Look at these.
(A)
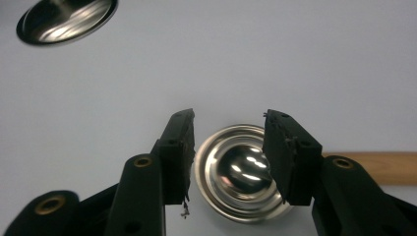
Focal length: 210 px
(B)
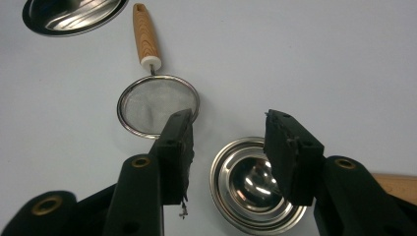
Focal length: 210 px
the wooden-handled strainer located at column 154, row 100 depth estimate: 20.2 cm
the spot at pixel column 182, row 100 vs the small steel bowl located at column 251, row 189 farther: the spot at pixel column 182, row 100
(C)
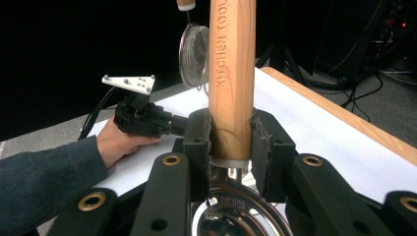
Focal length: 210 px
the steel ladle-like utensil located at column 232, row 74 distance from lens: 9.5 cm
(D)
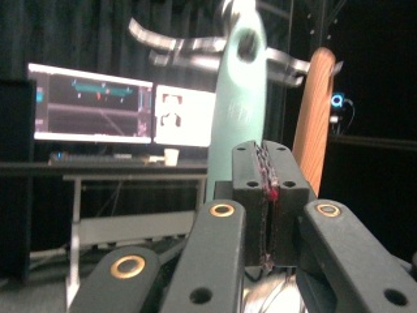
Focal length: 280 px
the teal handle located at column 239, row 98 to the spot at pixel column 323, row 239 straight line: 12.4 cm
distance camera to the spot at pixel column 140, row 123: 161.7 cm
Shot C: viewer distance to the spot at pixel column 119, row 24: 111.4 cm
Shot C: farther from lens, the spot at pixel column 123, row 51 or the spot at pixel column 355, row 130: the spot at pixel column 123, row 51
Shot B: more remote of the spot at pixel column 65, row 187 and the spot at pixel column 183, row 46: the spot at pixel column 183, row 46
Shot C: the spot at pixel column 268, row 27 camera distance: 169.2 cm
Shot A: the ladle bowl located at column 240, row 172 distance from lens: 15.4 cm
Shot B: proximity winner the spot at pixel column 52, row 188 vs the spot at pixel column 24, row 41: the spot at pixel column 52, row 188
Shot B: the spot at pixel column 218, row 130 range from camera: 19.8 cm
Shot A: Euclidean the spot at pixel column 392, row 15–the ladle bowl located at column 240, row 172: 25.5 cm
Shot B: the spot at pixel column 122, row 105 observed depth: 18.8 cm
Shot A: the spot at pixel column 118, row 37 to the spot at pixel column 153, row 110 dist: 13.1 cm
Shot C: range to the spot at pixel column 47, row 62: 105.4 cm
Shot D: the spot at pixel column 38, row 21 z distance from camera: 170.1 cm
